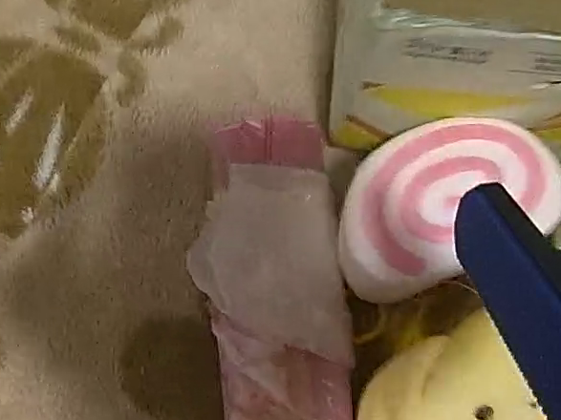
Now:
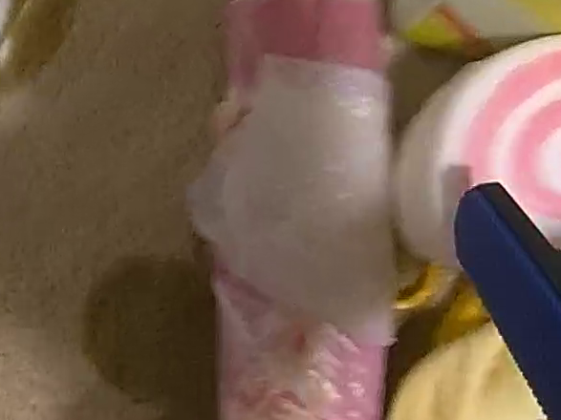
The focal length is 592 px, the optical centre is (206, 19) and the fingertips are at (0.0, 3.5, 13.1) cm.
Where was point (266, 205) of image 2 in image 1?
[242, 264]
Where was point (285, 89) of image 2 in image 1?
[248, 185]
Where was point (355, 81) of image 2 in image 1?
[300, 176]
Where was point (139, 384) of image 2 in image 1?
[164, 409]
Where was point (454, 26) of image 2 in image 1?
[365, 129]
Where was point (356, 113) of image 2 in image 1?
[303, 197]
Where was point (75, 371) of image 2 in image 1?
[114, 403]
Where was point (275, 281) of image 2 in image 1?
[256, 318]
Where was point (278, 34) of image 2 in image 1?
[241, 149]
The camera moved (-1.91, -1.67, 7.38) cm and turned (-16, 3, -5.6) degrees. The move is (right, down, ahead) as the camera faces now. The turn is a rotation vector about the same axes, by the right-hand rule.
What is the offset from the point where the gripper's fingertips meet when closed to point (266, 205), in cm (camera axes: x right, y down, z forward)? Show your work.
Same point in image 1: (242, 264)
Lens distortion: too large to triangulate
Estimated depth ≈ 13.8 cm
Right of the camera ≈ 1.4 cm
Down from the camera ≈ 4.5 cm
From the fingertips = (right, down, depth) - fingertips = (1.4, 4.5, 13.8) - (0.0, 3.5, 13.1) = (1.4, 1.0, 0.7) cm
Between the fingers? maybe
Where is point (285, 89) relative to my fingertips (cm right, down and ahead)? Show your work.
Same point in image 1: (248, 185)
Lens distortion: small
With the camera's turn undone = (248, 185) rotated by (16, -3, 5.6) degrees = (208, 17)
Parallax in x = 208 - 285 = -77 px
Pixels from centre = 208 - 206 = 2 px
Depth = (focal length · move right - pixels from centre · move ahead) / parallax = (592 · (-1.91) - 2 · 7.38) / (-77) = (-1130.72 - 14.76) / (-77) = -1145.48 / (-77) = 14.9 cm
Right of the camera = (x - centre x) · depth / focal length = (285 - 206) · 14.9 / 592 = 2.0 cm
Down from the camera = (y - centre y) · depth / focal length = (89 - 19) · 14.9 / 592 = 1.8 cm
From the fingertips = (right, down, depth) - fingertips = (2.0, 1.8, 14.9) - (0.0, 3.5, 13.1) = (2.0, -1.7, 1.8) cm
Between the fingers? no
